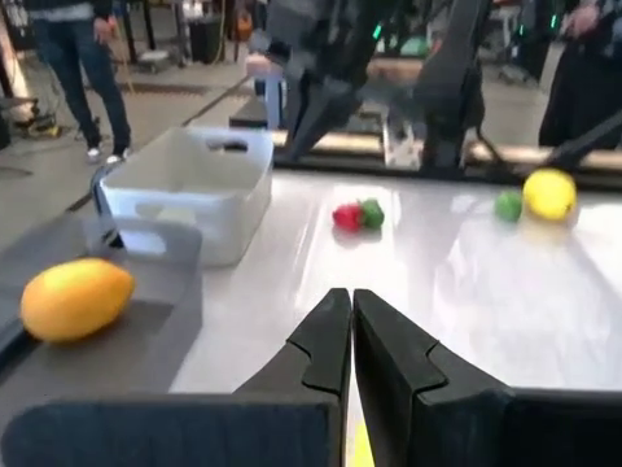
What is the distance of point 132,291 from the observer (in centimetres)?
34.6

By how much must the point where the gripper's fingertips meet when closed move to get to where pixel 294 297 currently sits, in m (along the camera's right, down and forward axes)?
(-0.026, 0.038, 0.272)

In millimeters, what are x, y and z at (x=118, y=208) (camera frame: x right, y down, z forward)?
(-177, -23, 388)

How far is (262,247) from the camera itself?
45.3 cm

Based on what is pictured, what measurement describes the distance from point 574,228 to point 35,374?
0.556 meters

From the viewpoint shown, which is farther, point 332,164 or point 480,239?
point 332,164

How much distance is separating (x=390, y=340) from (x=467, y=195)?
53.1cm

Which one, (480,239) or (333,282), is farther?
(480,239)

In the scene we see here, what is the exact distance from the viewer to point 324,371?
0.209 feet

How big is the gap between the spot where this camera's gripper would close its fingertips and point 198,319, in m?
0.254

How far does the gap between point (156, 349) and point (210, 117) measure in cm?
344.0

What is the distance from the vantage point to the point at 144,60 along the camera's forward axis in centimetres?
473.2

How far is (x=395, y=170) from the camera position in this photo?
1.988 ft

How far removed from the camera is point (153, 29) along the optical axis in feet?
15.172

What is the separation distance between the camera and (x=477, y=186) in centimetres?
58.7

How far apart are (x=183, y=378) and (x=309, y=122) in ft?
0.790

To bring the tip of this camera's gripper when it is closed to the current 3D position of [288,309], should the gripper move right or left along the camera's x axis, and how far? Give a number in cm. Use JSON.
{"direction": "left", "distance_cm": 3.1}

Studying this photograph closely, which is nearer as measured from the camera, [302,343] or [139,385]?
[302,343]

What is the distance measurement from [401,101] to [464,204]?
0.245 m

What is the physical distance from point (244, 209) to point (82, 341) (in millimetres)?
177

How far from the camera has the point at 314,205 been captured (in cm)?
53.4

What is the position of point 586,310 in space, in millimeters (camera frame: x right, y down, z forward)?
(246, 69, 368)

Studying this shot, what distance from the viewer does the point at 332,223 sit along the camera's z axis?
49.6 cm

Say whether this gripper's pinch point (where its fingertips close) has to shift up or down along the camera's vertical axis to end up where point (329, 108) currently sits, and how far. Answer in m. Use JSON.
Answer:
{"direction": "up", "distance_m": 0.132}

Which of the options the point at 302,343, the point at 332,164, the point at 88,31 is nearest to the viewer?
the point at 302,343

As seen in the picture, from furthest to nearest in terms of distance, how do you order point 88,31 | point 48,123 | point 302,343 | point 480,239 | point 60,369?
point 48,123 → point 88,31 → point 480,239 → point 60,369 → point 302,343

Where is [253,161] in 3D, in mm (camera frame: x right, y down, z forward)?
(-74, -93, 546)
